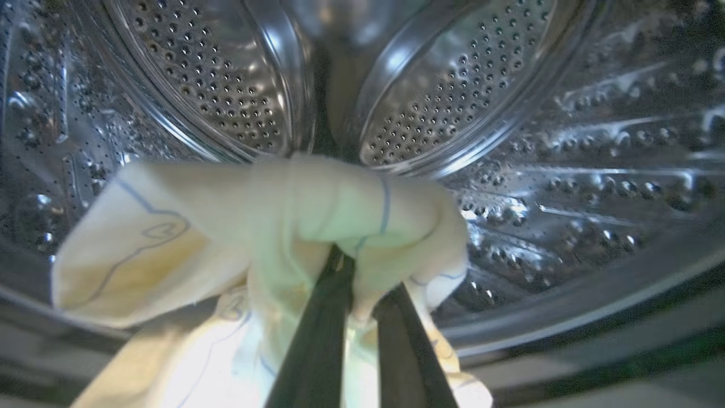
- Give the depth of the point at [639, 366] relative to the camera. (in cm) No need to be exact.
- Roughly 10 cm from the viewpoint.
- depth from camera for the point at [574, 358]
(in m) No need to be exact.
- I'd say 0.12 m.
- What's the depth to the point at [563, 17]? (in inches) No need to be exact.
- Estimated at 10 in.
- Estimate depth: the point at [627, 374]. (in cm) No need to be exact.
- Roughly 10 cm.
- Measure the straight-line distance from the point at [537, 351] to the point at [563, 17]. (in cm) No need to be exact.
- Somewhere around 29 cm.
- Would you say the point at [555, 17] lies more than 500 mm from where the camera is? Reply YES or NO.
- NO
